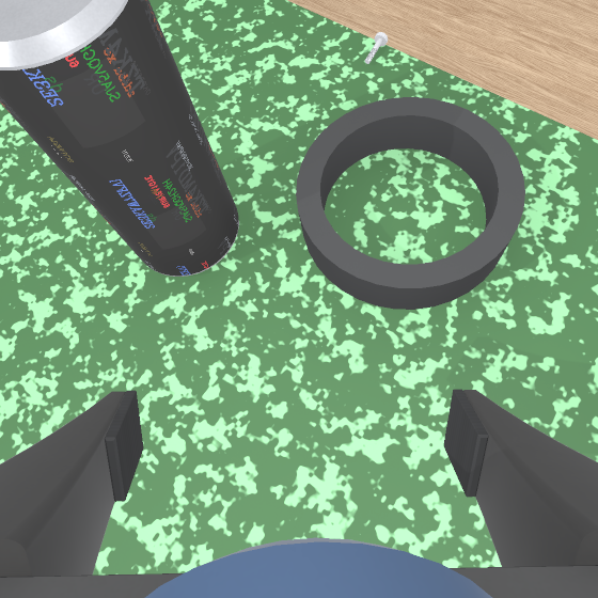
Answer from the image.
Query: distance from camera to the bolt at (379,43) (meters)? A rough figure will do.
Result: 0.28
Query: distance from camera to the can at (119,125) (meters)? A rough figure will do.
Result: 0.15
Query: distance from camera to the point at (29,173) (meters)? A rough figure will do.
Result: 0.28
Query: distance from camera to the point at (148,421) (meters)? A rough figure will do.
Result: 0.22
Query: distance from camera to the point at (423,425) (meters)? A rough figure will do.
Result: 0.21
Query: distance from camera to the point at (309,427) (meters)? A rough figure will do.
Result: 0.22
